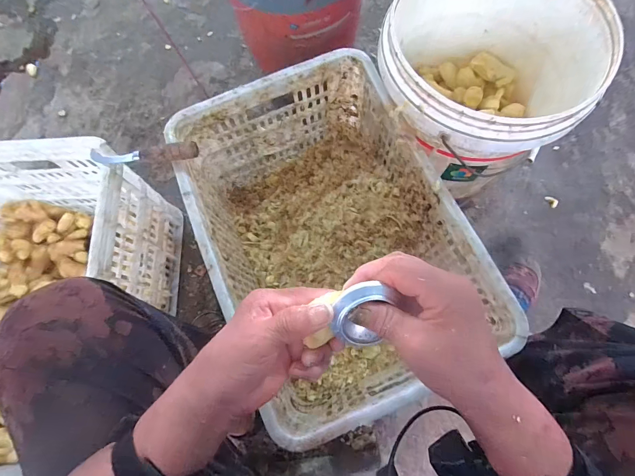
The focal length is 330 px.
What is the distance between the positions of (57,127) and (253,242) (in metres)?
0.639

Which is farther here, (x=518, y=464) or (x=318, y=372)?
(x=318, y=372)

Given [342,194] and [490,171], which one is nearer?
[490,171]

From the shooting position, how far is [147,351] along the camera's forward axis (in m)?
0.332

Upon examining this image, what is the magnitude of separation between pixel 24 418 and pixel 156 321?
0.131m

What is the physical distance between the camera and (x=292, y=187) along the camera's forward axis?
74.2 cm

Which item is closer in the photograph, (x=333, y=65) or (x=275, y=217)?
(x=333, y=65)

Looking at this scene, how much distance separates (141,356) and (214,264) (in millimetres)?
164

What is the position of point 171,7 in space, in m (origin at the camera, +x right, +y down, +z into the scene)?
(-0.419, -0.662, 0.953)

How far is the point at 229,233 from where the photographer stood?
25.35 inches

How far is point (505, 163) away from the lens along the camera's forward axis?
537mm

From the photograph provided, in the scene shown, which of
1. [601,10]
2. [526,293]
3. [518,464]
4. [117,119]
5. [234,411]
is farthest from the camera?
[117,119]

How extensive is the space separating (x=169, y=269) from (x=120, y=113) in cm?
47.0

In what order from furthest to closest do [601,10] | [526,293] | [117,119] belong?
1. [117,119]
2. [526,293]
3. [601,10]

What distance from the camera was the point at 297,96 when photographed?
0.596 metres

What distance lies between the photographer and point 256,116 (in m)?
0.596

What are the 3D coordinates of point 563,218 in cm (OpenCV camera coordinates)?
(57.3, -4.6, 77.4)

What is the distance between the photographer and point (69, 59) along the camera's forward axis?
3.027 feet

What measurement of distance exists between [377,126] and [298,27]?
0.248 meters

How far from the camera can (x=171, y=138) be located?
1.758ft

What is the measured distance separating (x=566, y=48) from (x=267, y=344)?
2.093ft

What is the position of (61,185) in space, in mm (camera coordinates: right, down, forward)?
(-502, -103, 652)

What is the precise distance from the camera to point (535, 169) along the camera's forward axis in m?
0.805
